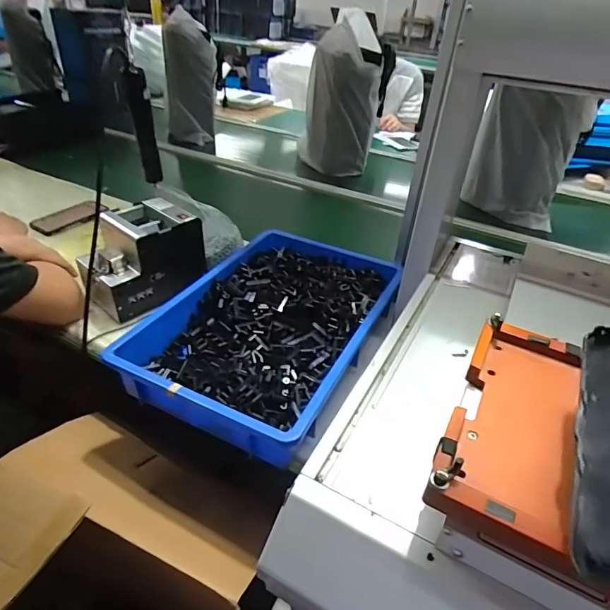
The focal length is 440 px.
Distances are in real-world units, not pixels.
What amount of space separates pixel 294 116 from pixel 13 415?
1.784 metres

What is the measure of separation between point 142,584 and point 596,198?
62.42 inches

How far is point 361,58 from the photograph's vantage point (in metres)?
1.160

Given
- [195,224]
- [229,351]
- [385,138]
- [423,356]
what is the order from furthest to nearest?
[385,138] → [195,224] → [229,351] → [423,356]

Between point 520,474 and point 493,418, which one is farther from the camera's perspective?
point 493,418

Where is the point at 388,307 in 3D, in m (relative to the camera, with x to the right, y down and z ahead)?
(0.131, 0.004, 0.680)

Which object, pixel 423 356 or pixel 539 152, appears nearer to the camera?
pixel 423 356

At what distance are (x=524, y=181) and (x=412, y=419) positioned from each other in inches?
37.55

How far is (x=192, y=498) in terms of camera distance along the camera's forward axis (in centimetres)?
61.3

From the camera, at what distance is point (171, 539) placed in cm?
53.3

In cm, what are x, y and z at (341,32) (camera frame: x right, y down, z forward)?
(9.8, -73.0, 116.7)

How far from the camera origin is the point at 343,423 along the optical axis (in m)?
0.412

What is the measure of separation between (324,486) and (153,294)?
1.744ft

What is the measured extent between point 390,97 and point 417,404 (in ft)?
6.586

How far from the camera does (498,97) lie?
3.654ft

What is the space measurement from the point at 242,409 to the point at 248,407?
12mm

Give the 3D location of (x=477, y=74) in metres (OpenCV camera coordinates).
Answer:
(0.189, -0.253, 0.477)

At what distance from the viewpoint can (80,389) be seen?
1319 millimetres

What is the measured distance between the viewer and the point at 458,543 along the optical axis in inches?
12.31

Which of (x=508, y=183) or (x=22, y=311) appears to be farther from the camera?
(x=508, y=183)

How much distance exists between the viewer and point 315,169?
1.475 m

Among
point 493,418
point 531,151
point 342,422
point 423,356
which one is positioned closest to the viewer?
point 493,418

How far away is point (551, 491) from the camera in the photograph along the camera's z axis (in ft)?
1.010
